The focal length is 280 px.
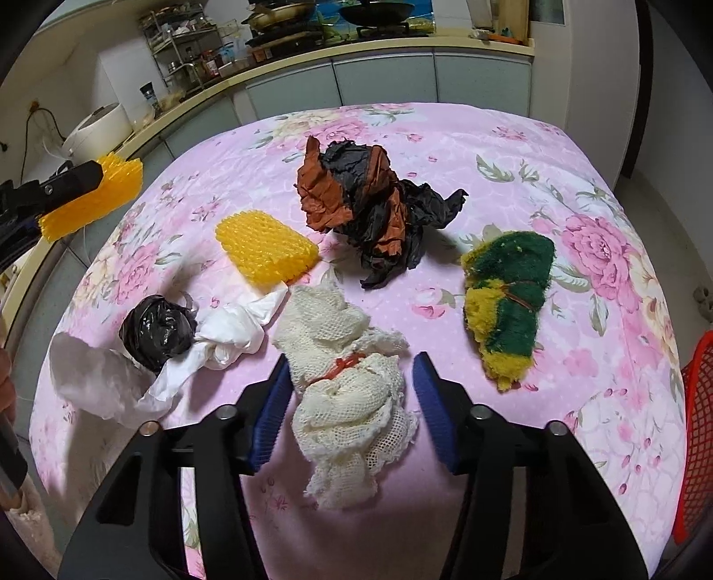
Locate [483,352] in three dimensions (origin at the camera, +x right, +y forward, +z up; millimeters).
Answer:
(57, 110, -26)

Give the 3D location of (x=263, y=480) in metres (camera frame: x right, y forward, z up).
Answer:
(-0.042, 0.101, -0.087)

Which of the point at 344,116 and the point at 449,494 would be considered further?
the point at 344,116

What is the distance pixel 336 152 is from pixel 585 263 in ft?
0.54

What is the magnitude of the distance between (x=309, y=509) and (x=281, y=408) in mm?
51

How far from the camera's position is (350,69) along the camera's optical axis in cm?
74.1

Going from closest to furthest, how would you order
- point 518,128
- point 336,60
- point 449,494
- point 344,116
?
point 449,494, point 518,128, point 344,116, point 336,60

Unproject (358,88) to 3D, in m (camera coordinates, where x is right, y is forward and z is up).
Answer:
(0.015, 0.803, 0.748)

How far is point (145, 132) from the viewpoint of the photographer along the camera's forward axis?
479 mm

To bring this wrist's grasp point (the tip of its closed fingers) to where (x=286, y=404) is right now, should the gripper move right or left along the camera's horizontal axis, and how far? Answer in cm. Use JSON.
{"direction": "left", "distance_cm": 2.8}

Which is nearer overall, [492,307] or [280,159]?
[492,307]

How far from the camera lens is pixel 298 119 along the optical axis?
0.34m

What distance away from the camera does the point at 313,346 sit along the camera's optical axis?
101mm

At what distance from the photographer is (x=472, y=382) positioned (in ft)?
0.37

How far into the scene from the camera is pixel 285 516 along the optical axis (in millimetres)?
89

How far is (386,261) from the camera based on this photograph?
0.14 m

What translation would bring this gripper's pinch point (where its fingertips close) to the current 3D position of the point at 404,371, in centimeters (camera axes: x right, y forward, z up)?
(2.2, -0.8, 0.0)

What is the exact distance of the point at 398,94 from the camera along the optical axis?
2.634ft

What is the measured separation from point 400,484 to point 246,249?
15.2cm

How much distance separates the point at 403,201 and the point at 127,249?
1.088ft

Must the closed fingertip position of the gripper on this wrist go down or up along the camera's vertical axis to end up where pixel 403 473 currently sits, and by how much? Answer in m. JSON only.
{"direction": "down", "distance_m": 0.038}

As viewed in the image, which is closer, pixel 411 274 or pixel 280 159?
pixel 411 274

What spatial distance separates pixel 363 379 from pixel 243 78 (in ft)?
3.87

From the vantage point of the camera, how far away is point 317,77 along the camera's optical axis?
774 mm

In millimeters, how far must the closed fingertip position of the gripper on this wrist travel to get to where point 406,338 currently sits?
28

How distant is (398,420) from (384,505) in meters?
0.04

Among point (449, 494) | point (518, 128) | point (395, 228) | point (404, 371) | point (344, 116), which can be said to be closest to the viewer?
point (449, 494)
